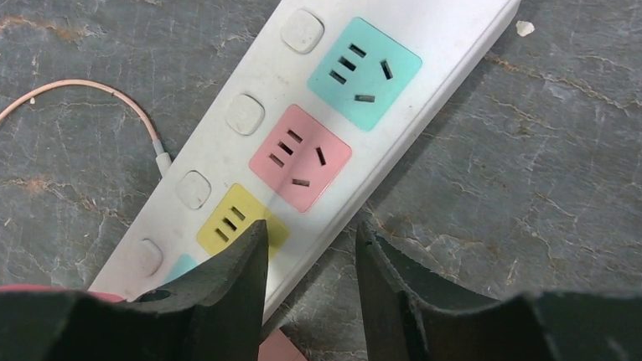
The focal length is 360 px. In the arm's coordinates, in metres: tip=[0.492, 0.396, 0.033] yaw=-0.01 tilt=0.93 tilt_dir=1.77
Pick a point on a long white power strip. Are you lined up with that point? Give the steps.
Long white power strip: pixel (366, 50)
Spot straight below the gripper: (312, 226)
Gap right in the picture ≈ 0.023 m
Gap up in the picture ≈ 0.069 m
Picture right, in the arm's axes = (cos(yaw), sin(yaw)) = (cos(-0.01), sin(-0.01)) = (1.000, -0.010)
Picture up, in the arm's axes = (-sin(yaw), cos(yaw)) = (0.010, 1.000)
Move = gap right × picture right + gap up × picture up = 0.023 × (1.000, -0.010) + 0.069 × (0.010, 1.000) = (0.024, 0.069) m
New position = tip + move = (0.492, 0.396) + (0.024, 0.069) = (0.516, 0.465) m
Distance to move = √(0.024² + 0.069²) = 0.073 m
Lined up (within 0.02 m)? 0.073 ≥ 0.02, so no
